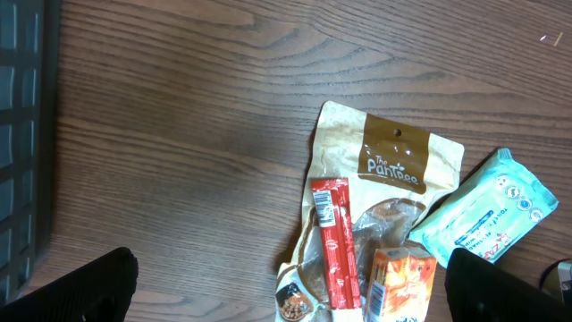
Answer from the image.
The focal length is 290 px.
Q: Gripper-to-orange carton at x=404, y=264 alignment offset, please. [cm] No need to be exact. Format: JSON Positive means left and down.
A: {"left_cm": -10, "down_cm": 12}
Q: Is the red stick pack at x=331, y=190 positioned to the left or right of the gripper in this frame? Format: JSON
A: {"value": "right"}
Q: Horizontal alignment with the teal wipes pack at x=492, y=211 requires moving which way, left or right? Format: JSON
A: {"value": "right"}
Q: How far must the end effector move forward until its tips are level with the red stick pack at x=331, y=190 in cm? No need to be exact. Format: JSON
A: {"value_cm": 15}
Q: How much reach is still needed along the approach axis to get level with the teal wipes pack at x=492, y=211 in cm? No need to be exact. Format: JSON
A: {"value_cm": 17}
